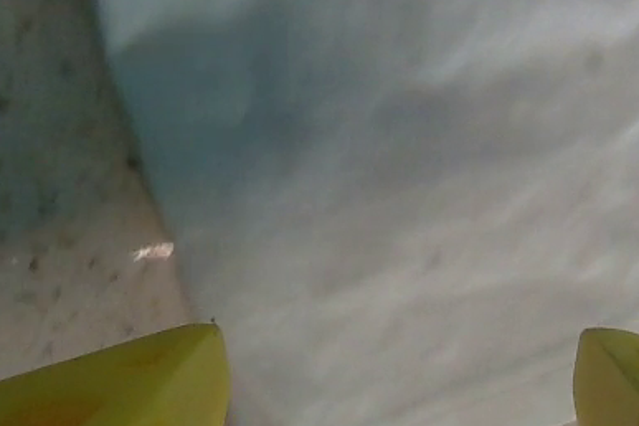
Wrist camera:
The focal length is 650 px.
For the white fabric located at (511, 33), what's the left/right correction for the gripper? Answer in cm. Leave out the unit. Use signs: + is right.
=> 2.3
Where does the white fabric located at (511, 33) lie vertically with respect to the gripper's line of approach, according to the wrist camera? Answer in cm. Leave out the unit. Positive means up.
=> 2.8
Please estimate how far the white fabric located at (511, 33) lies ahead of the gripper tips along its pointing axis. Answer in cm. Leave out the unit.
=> 6.3
